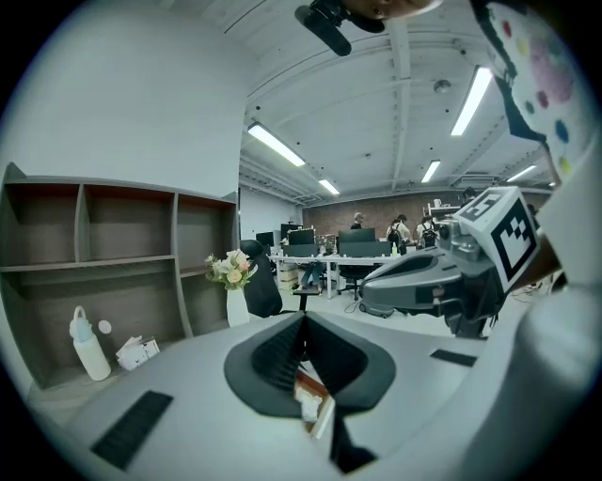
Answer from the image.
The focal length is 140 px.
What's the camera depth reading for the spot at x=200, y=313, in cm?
52

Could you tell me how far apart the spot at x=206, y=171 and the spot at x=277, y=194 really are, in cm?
401

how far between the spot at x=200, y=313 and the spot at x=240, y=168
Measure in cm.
345

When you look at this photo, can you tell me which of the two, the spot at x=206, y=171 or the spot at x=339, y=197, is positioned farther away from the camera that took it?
spot at x=339, y=197

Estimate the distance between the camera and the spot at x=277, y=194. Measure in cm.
439

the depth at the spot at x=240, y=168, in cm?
307

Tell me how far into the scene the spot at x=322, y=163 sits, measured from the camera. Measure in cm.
311

